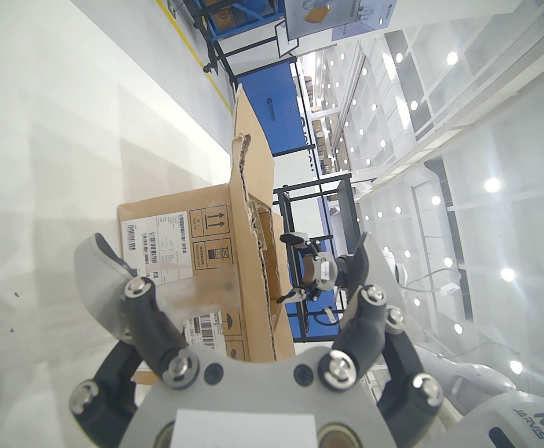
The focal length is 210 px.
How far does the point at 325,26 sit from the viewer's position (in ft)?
7.949

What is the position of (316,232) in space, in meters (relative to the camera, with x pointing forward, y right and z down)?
(3.164, 0.660, 0.124)

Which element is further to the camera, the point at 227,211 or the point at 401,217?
the point at 401,217

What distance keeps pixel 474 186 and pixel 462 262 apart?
4.814 ft

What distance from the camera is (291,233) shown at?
15.58 inches

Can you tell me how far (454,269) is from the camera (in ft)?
14.005

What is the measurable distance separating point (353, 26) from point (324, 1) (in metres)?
1.013

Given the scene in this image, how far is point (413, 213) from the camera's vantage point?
5.102 m

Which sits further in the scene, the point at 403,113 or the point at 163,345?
the point at 403,113

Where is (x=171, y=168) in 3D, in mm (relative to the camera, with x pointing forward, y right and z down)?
(399, -195, -108)

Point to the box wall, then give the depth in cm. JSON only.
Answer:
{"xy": [180, 236], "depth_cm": 23.9}

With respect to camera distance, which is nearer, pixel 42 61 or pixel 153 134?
pixel 42 61

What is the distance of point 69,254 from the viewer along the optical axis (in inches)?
7.51

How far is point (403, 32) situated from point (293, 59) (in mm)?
2193

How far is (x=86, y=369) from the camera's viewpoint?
0.595ft

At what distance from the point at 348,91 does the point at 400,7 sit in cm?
224.4

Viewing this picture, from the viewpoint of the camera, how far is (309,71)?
440.6 cm

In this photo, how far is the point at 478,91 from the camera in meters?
3.137
